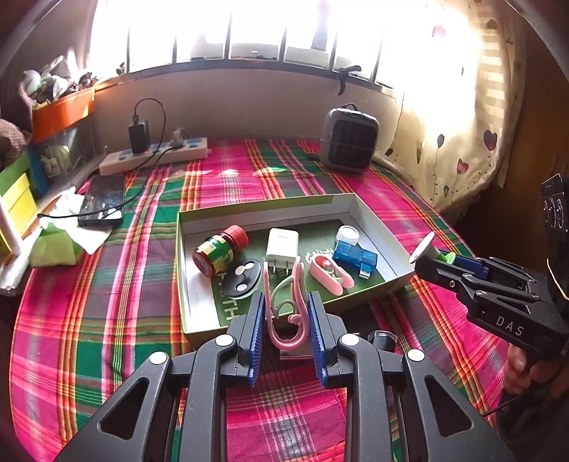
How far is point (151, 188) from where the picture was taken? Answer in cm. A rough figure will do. Around 32 cm.
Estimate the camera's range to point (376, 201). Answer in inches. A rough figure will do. Close to 15 in.
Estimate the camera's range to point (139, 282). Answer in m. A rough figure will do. 0.19 m, roughly.
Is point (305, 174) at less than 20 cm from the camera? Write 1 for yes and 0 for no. 0
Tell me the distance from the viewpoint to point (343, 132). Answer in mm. Estimated at 382 mm.
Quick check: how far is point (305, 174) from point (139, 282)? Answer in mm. It comes to 329 mm.
